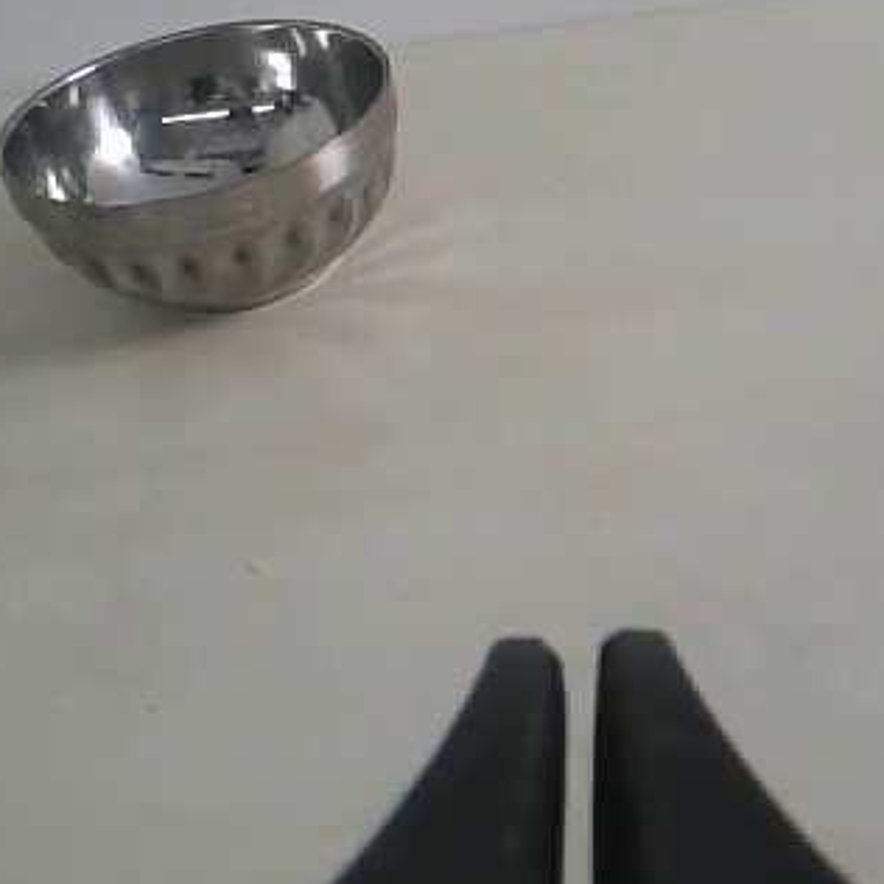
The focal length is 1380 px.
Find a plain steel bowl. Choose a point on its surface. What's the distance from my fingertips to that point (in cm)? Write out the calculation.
Where the fingertips would meet: pixel (577, 736), depth: about 12.0 cm
Plain steel bowl: pixel (174, 219), depth: about 42.4 cm
Forward = object depth - fingertip depth = 42.4 - 12.0 = 30.4 cm
Right of the fingertips: about -12.5 cm
Down from the fingertips: about -7.8 cm
Total distance = sqrt(forward^2 + right^2 + down^2) = sqrt(30.4^2 + (-12.5)^2 + (-7.8)^2) = 33.8 cm
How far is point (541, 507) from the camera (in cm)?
39.2
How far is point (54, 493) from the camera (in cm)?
42.5
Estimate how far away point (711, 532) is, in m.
0.376
